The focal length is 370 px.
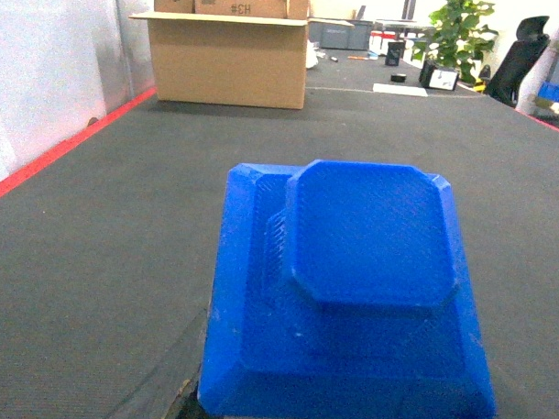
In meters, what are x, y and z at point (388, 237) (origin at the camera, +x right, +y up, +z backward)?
(0.019, -0.005, -0.063)

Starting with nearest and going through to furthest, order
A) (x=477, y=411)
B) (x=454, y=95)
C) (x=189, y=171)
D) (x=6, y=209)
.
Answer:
(x=477, y=411)
(x=6, y=209)
(x=189, y=171)
(x=454, y=95)

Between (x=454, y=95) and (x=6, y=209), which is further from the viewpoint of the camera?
(x=454, y=95)

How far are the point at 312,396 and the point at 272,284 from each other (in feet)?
0.068

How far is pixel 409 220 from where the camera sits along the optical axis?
0.066 metres

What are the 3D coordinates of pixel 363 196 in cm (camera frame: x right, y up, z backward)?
(1.5, 0.2, -6.6)

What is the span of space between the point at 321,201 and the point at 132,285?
1.364 feet

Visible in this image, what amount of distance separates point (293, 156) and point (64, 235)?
1.554 feet

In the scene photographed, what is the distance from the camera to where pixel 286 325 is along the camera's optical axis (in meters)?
0.061

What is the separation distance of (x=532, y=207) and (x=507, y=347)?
38.5cm

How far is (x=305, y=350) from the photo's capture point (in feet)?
0.200

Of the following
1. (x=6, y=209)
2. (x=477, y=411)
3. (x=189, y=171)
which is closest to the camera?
(x=477, y=411)

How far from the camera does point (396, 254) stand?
0.204ft

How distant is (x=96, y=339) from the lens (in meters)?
0.360

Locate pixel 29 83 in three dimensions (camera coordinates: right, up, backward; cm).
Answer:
(-49.1, 24.8, -74.4)

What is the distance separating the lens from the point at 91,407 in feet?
0.986

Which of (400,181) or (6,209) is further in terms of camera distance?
(6,209)

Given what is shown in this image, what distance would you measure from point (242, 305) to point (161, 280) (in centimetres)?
40.7

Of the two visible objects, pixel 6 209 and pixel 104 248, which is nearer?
pixel 104 248

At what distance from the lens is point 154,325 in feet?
1.242

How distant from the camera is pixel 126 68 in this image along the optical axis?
1171mm

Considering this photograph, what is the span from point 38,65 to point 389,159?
2.489 feet

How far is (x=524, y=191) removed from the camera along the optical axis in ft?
2.349
